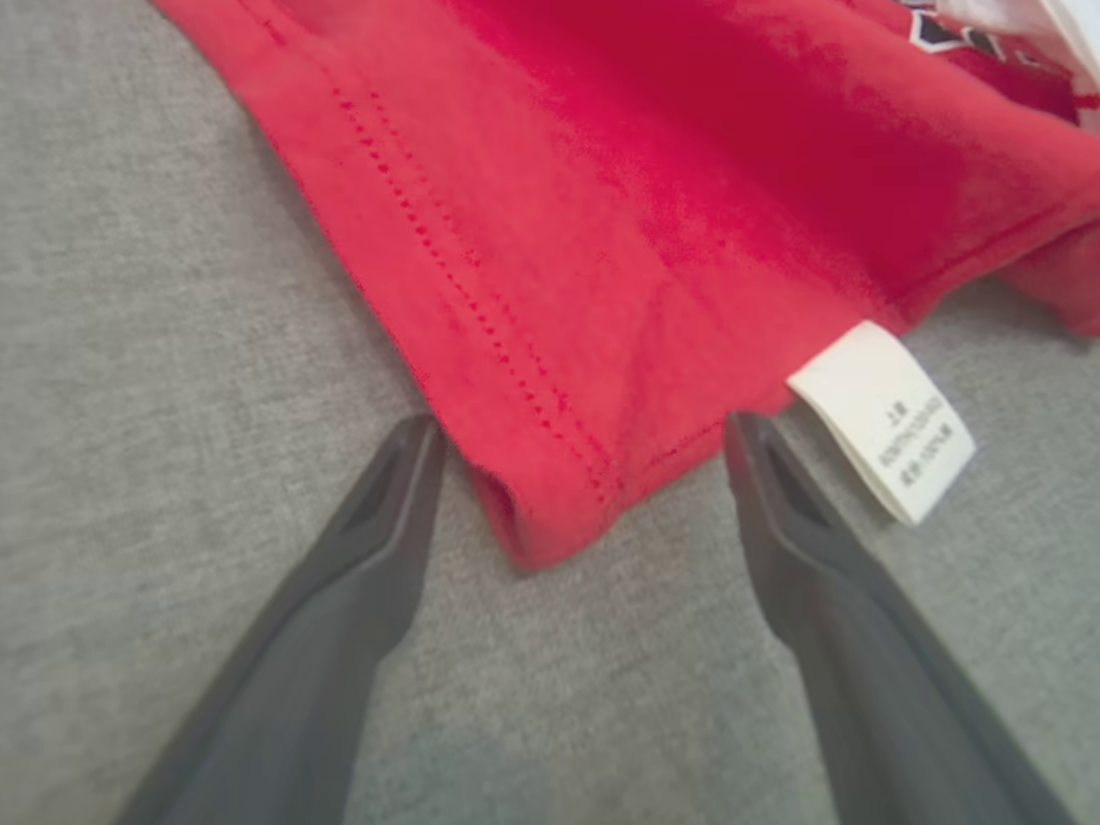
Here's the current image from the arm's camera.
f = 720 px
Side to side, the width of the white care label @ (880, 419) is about 1.2 inches.
